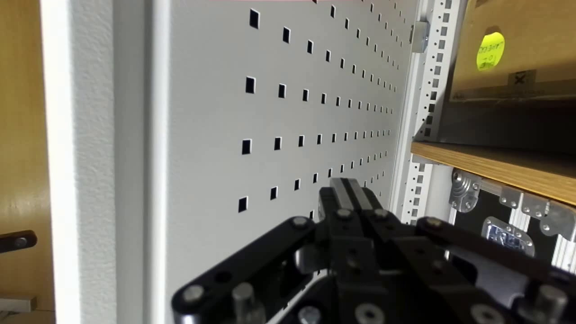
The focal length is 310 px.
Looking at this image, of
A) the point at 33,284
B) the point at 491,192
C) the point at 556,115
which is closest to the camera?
the point at 491,192

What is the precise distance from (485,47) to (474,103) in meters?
0.095

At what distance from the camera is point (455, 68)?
612 mm

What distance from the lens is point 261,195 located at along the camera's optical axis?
21.7 cm

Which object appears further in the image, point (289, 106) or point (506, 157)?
point (506, 157)

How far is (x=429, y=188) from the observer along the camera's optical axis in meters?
0.671

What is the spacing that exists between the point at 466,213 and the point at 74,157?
657 millimetres

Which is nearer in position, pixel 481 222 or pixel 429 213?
pixel 481 222

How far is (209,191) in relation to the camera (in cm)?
17.0

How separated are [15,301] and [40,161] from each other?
0.753 m

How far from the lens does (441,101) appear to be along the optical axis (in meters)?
0.639

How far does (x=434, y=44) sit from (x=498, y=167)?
0.340m

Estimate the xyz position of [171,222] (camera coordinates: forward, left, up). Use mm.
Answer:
(149, 54, -30)

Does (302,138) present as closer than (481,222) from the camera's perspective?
Yes

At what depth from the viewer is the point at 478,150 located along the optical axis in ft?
1.807

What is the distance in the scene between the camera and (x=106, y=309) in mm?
125

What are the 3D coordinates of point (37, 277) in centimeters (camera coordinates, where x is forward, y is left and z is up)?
(151.0, 120.3, -57.0)

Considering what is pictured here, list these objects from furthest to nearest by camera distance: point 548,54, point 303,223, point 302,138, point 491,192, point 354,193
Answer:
point 491,192, point 548,54, point 302,138, point 354,193, point 303,223

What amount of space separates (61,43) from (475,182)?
647 mm

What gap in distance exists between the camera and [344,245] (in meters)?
0.099

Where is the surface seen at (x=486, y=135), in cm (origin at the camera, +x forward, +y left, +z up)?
(63.7, -41.9, 5.5)

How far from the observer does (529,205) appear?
454mm

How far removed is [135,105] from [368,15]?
1.051 feet
